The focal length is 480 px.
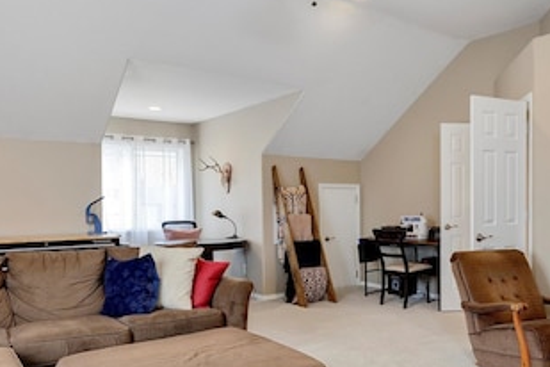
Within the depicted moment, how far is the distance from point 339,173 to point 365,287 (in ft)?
5.13

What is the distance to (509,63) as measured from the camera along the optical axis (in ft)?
16.1

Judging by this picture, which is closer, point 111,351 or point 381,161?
point 111,351

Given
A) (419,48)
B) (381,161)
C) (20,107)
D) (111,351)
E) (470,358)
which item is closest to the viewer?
(111,351)

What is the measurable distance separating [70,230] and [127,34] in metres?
2.05

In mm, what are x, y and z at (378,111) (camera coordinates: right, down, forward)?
(1330, -897, 5876)

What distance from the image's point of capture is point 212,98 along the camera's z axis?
19.2ft

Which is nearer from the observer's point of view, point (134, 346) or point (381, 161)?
point (134, 346)

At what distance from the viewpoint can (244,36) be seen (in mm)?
4380

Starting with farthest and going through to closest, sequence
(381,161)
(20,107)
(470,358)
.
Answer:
(381,161), (20,107), (470,358)

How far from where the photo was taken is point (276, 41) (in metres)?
4.53

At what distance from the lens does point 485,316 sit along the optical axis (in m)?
3.12

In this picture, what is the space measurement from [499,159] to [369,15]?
1.87 m

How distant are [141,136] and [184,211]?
4.08ft

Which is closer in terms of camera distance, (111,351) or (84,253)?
(111,351)

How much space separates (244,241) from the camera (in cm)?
609

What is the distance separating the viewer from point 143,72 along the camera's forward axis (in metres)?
4.76

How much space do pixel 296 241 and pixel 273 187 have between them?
0.71 m

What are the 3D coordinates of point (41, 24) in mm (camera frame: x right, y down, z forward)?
(-1680, -1168, 3800)

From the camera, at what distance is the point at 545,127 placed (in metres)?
3.64

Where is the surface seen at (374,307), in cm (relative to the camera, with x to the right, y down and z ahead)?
(116, 141, 527)

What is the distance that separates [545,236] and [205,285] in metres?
2.70

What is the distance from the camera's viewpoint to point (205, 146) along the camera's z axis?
287 inches
